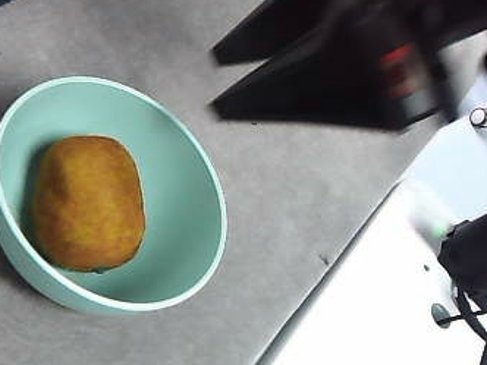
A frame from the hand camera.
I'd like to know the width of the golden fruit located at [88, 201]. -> approximately 5cm
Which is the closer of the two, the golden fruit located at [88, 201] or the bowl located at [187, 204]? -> the golden fruit
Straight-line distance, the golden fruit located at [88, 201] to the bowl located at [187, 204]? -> approximately 7cm
